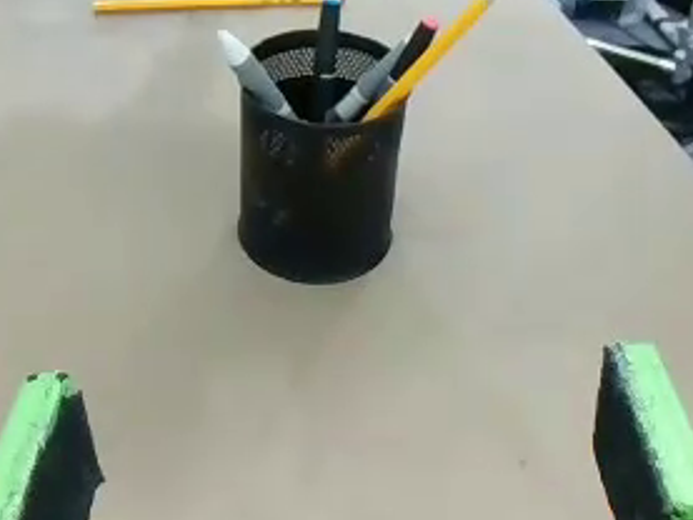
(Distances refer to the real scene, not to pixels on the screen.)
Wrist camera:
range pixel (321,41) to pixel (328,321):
13.6 cm
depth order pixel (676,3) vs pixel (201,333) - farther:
pixel (676,3)
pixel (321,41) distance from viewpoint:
43.4 cm
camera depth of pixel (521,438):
39.3 cm
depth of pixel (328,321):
43.4 cm
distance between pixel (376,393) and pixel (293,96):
15.7 cm
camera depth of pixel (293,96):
45.5 cm
